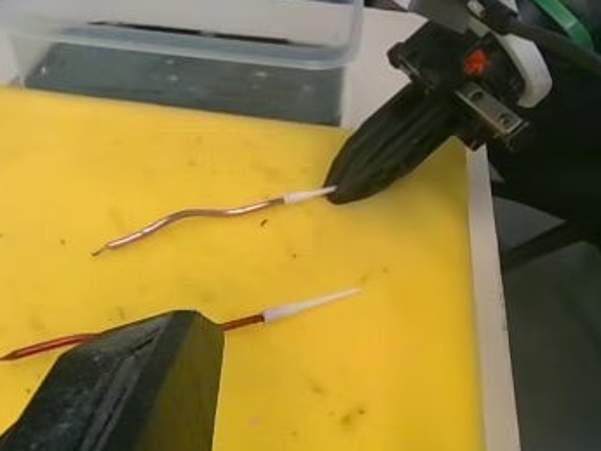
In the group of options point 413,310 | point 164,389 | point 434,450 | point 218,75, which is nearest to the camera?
point 164,389

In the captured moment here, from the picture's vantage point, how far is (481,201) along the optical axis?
1.211 ft

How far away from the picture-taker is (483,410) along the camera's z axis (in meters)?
0.249

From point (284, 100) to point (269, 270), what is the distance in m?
0.135

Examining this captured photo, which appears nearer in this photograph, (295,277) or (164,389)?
(164,389)

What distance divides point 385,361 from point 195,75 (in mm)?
211

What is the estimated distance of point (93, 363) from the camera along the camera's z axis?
3.02 inches

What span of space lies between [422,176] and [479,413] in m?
0.155

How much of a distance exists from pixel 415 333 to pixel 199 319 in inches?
7.67

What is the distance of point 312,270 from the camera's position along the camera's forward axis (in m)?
0.302

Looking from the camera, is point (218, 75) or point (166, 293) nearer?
point (166, 293)

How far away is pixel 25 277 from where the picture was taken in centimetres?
29.2

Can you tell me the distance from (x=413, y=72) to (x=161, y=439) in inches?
10.76

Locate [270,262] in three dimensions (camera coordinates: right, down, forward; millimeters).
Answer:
(-12, 17, 305)

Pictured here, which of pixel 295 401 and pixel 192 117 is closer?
pixel 295 401

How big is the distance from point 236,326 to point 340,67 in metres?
0.187

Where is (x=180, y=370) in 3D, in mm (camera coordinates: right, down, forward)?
(-14, 17, 80)

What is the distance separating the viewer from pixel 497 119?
0.305 metres

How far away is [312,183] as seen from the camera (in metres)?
0.357

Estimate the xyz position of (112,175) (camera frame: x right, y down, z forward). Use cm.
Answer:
(-9.2, -2.4, 35.6)

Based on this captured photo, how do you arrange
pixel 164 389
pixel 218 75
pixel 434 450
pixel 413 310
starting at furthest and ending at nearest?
pixel 218 75 → pixel 413 310 → pixel 434 450 → pixel 164 389

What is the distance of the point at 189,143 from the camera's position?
0.385 metres

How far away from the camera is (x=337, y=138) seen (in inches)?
15.51
